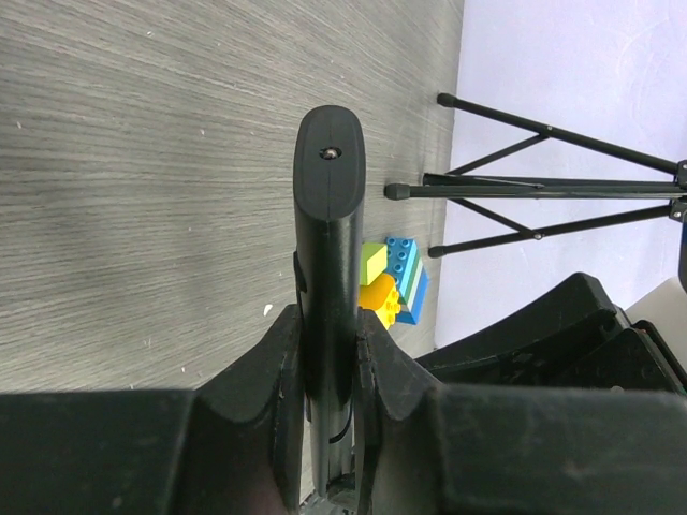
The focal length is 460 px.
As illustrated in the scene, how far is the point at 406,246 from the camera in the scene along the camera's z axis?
0.515m

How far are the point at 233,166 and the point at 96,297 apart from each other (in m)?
0.113

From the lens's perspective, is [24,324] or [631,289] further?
[631,289]

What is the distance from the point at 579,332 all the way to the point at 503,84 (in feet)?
2.182

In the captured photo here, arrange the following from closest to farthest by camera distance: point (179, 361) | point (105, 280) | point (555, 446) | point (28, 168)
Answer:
point (555, 446), point (28, 168), point (105, 280), point (179, 361)

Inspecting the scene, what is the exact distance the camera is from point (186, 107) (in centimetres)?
23.7

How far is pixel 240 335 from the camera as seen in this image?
11.89 inches

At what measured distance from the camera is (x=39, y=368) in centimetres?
18.2

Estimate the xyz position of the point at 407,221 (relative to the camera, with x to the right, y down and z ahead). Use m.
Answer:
(0.081, -0.046, 0.593)

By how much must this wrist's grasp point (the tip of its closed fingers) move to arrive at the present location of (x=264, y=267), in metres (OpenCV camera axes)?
(-0.049, -0.012, 0.170)

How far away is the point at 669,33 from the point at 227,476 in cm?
85.0

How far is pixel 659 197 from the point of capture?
49.7cm

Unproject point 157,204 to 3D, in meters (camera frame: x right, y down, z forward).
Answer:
(-0.092, -0.026, 0.228)

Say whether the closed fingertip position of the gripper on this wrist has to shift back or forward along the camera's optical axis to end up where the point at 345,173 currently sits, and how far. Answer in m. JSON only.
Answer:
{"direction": "back", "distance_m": 0.059}

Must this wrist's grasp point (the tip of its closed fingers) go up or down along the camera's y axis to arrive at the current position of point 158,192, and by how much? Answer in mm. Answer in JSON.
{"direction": "up", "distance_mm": 51}

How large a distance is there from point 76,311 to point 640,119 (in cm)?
77.5

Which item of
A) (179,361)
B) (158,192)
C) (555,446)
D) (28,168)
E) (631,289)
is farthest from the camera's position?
(631,289)

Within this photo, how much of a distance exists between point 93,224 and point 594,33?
0.766 m

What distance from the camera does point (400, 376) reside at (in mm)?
88

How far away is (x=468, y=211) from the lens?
0.786 meters

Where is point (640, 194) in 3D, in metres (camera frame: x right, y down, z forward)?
(0.318, -0.067, 0.498)

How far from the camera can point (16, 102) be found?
0.538 ft

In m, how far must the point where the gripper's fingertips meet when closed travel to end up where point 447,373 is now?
0.074

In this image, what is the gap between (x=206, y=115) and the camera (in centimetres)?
25.2

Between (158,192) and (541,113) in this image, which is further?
(541,113)

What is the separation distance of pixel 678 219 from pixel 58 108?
58.6cm

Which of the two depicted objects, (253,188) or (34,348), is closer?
(34,348)
